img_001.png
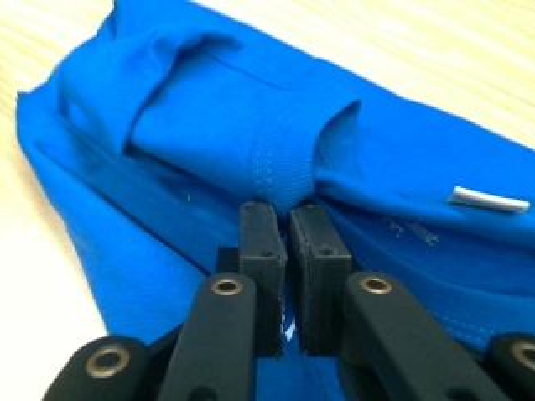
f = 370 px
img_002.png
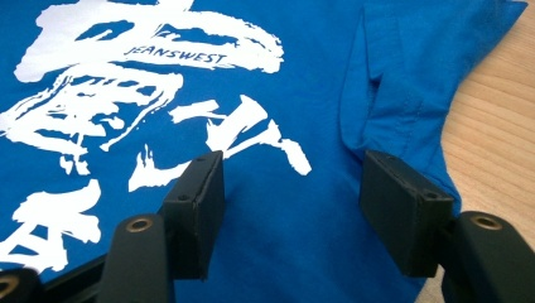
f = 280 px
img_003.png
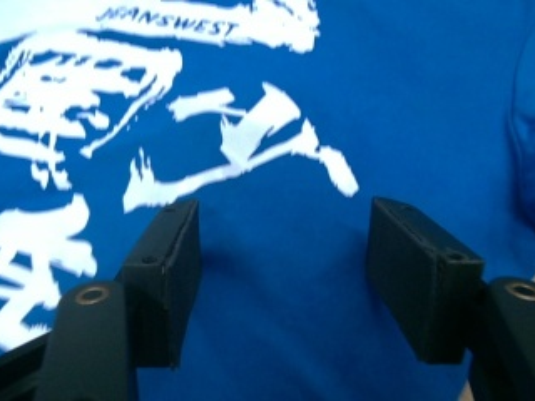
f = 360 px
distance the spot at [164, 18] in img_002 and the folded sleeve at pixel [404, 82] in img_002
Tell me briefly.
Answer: 14.4 cm
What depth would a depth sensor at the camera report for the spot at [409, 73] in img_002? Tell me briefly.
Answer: Approximately 13.1 cm.
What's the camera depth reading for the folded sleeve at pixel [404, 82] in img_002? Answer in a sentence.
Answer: The camera is 12.6 cm from the folded sleeve at pixel [404, 82] in img_002.
